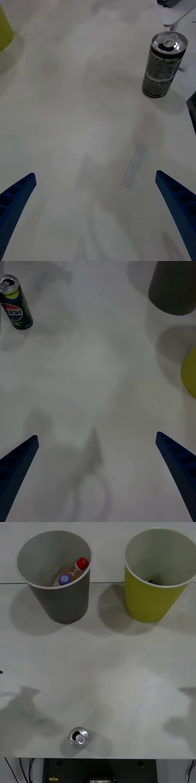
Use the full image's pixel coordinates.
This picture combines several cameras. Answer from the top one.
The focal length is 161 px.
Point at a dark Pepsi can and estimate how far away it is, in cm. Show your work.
Location: (164, 65)
Edge pixels: (148, 58), (177, 70)
Span in the image = sqrt((177 - 148)^2 + (70 - 58)^2) = 31 px
Actual span ≈ 5.2 cm
Distance from the camera = focal length * actual span / span in the image = 161 * 5.2 / 31 = 27.0 cm
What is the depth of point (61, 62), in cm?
39.6
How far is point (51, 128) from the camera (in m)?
0.31
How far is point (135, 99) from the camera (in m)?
0.32
